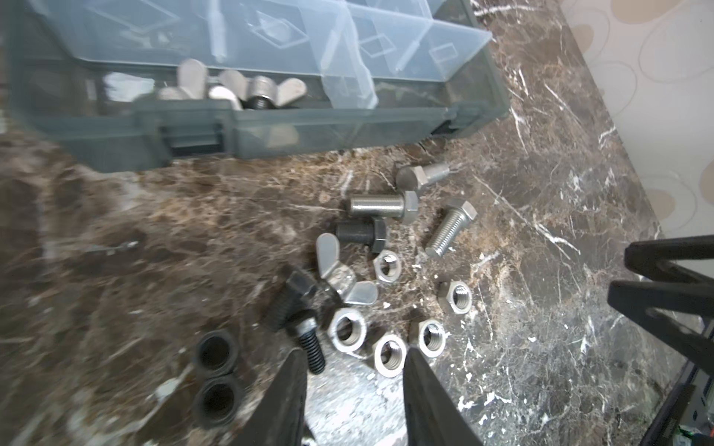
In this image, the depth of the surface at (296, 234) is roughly 16.7 centimetres.
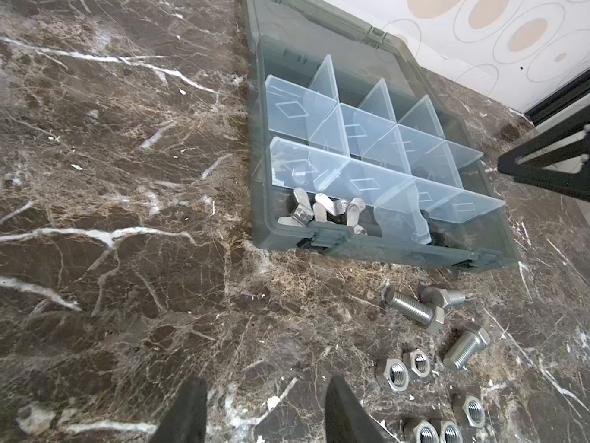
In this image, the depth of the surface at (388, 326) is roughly 27.9 centimetres.
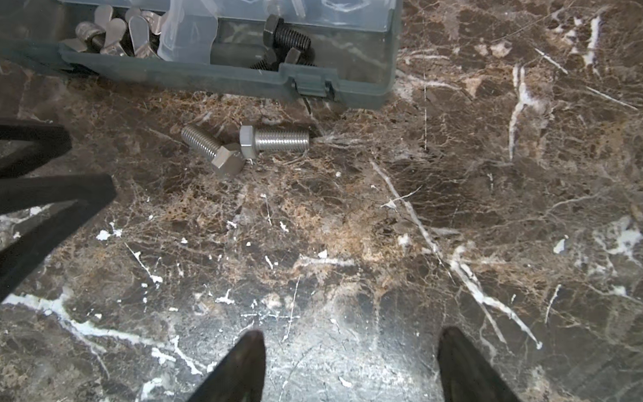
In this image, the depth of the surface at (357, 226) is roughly 22.2 centimetres.
